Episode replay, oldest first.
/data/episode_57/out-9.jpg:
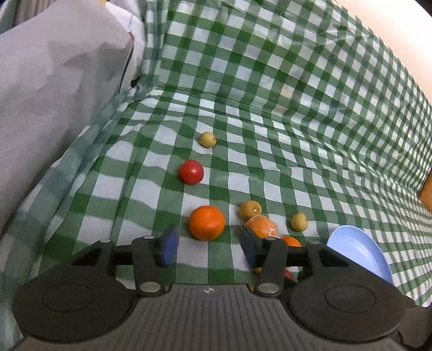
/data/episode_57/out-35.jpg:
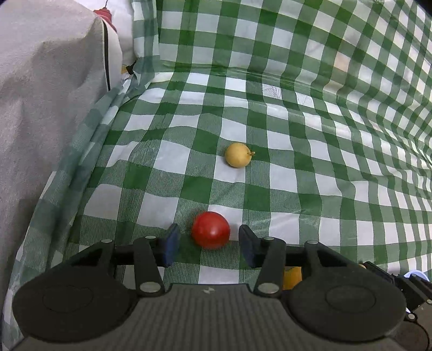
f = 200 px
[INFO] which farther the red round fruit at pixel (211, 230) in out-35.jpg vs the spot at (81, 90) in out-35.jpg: the spot at (81, 90) in out-35.jpg
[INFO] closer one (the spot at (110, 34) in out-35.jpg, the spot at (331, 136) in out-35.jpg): the spot at (110, 34) in out-35.jpg
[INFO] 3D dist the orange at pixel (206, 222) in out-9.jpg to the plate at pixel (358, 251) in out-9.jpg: 27.4 cm
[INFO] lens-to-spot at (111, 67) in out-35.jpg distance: 20.9 cm
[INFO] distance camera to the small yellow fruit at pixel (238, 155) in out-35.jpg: 19.4 cm
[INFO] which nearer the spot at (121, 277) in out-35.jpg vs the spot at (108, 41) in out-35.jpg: the spot at (121, 277) in out-35.jpg
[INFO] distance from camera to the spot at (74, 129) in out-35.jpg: 17.0 cm
